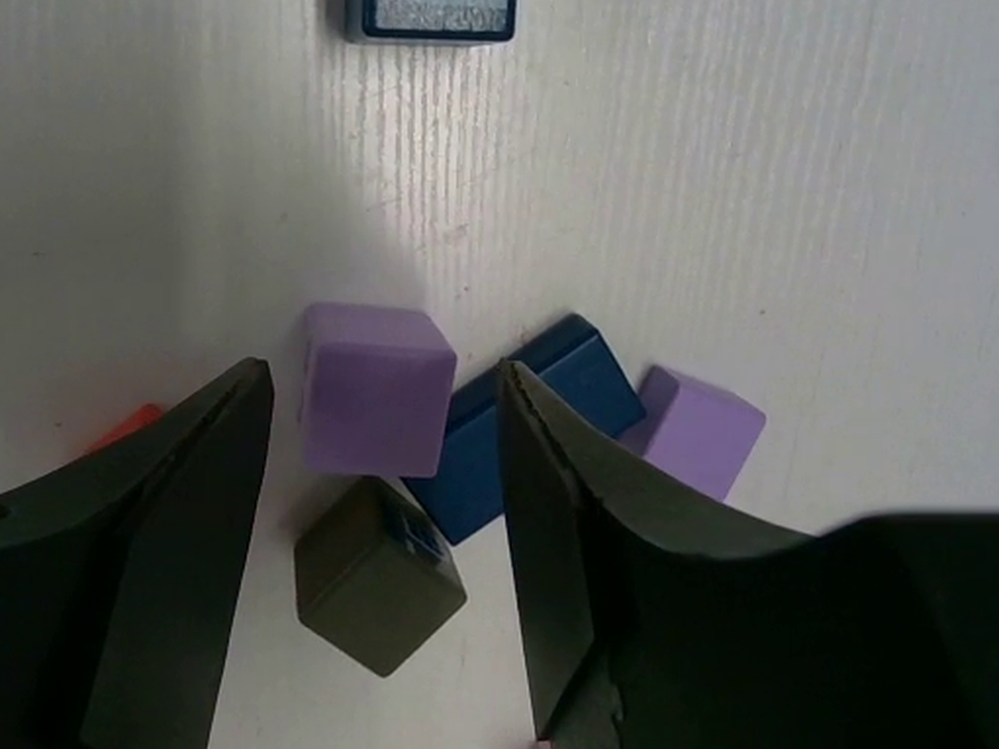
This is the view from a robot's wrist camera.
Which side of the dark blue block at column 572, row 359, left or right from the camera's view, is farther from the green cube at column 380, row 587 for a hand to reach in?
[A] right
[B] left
A
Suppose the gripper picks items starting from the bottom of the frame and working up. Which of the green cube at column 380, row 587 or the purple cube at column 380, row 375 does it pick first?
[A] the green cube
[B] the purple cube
A
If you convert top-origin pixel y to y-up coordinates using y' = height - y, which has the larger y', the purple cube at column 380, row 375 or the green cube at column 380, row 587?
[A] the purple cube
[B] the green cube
A
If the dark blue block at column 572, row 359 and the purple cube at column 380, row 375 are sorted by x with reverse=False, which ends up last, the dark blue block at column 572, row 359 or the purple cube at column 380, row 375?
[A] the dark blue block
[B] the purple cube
A
